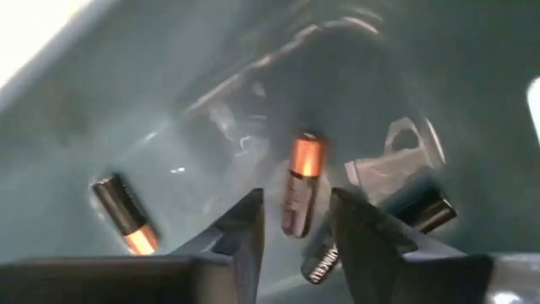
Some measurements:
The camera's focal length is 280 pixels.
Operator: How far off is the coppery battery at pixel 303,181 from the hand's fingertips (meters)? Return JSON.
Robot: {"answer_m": 0.014}
